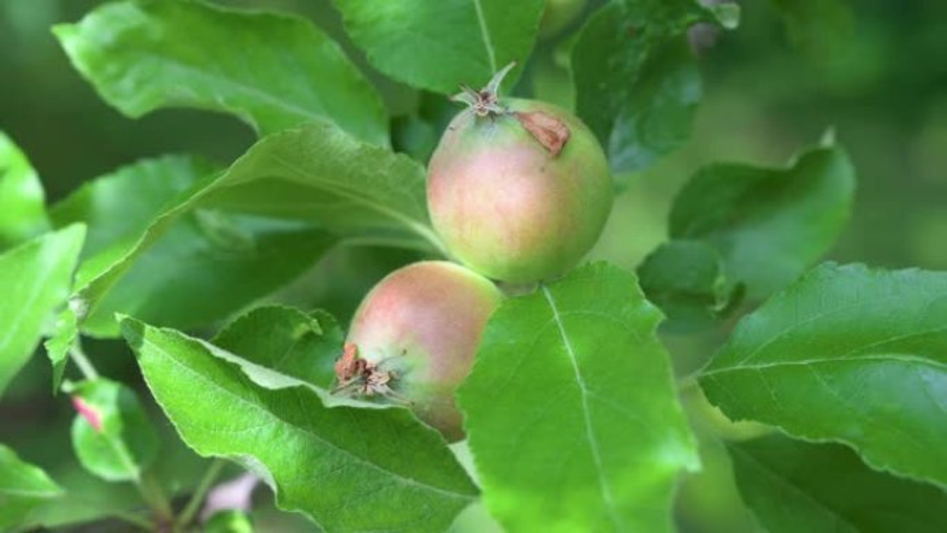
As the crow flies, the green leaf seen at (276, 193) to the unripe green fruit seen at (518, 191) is two inches.
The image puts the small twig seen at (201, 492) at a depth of fourteen inches.
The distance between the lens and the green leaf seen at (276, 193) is thirteen inches.
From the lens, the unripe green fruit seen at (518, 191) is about twelve inches away.
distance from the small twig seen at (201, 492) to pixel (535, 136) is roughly four inches
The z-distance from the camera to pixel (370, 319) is twelve inches.
